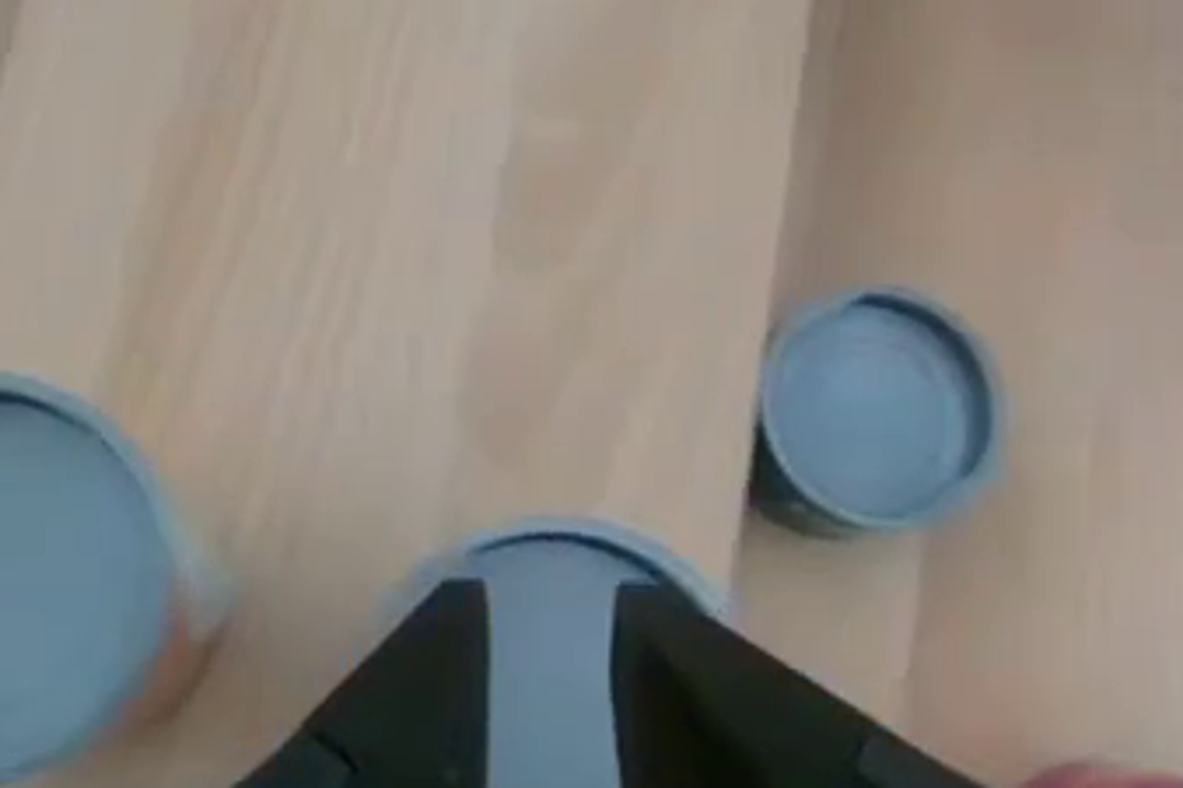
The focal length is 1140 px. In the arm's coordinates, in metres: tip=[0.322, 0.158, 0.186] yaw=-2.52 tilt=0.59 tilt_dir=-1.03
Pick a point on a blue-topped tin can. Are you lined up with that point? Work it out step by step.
Blue-topped tin can: pixel (540, 702)
Going straight down, the gripper lands at: (432, 696)
Error right in the picture ≈ 0.011 m
Error up in the picture ≈ -0.003 m
Picture right, in the arm's axes = (cos(yaw), sin(yaw)) = (cos(-2.52), sin(-2.52)) = (-0.813, -0.582)
Picture up, in the arm's axes = (-sin(yaw), cos(yaw)) = (0.582, -0.813)
Move = error right × picture right + error up × picture up = 0.011 × (-0.813, -0.582) + (-0.003) × (0.582, -0.813) = (-0.011, -0.004) m
New position = tip + move = (0.322, 0.158) + (-0.011, -0.004) = (0.311, 0.154) m
Length of the move = √((-0.011)² + (-0.004)²) = 0.012 m
Lined up (within 0.02 m)? 0.012 < 0.02, so yes
